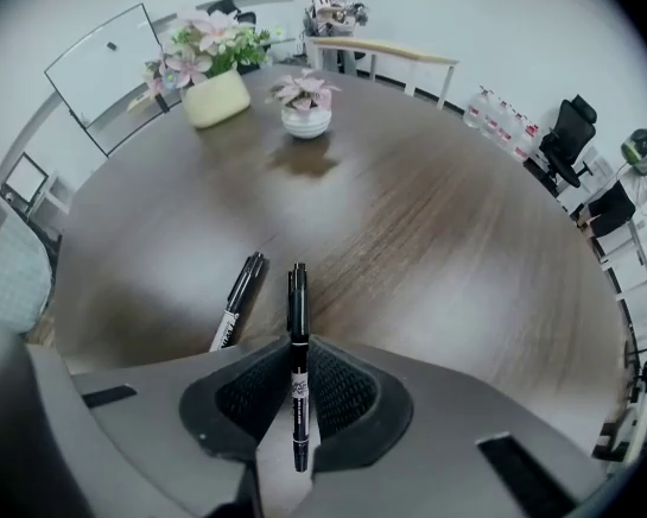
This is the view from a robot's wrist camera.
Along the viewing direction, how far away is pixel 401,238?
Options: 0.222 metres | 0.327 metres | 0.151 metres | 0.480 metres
0.151 metres
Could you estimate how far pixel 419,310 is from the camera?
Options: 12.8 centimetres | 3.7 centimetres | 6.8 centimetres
12.8 centimetres
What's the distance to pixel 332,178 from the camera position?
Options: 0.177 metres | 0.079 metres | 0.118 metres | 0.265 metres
0.177 metres
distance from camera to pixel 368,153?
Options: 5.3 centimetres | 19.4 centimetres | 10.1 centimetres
19.4 centimetres
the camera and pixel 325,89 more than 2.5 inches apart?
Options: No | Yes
Yes
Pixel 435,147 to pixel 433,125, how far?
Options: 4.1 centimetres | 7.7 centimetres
7.7 centimetres
